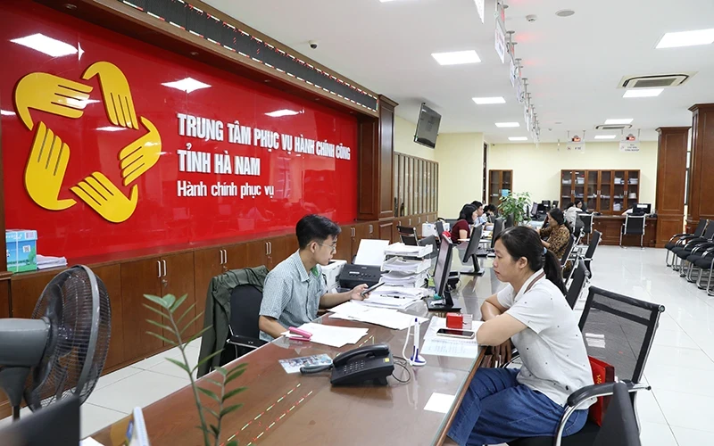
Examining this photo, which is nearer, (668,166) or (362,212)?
(362,212)

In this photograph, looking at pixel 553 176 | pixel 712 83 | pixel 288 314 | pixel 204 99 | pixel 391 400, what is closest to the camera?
pixel 391 400

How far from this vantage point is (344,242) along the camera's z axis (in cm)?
791

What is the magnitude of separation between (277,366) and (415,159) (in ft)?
34.8

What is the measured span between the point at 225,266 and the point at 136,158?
1.36m

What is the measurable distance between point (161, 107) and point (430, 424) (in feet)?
13.9

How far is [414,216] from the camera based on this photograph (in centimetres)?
1177

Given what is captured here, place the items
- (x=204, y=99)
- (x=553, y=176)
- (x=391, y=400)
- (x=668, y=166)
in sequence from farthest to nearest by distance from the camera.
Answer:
(x=553, y=176) > (x=668, y=166) > (x=204, y=99) > (x=391, y=400)

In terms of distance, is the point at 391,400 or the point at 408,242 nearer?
the point at 391,400

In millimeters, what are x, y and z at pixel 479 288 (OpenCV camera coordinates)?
(983, 526, 3891)

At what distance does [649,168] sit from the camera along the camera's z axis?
1661 centimetres

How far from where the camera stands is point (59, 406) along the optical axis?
606 mm

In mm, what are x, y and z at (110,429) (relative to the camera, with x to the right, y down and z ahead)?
(-712, 596, 1401)

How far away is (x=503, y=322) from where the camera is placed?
2.13m

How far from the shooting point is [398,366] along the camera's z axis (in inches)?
79.0

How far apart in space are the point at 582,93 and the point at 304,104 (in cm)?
511

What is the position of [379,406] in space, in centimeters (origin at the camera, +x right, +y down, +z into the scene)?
(8, 61, 163)

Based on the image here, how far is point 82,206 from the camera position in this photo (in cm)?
399

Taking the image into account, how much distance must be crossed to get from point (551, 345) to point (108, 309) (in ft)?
5.68

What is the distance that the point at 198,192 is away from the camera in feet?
17.2

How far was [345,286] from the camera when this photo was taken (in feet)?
13.5

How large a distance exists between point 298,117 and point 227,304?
4.93 m

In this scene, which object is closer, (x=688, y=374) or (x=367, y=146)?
(x=688, y=374)
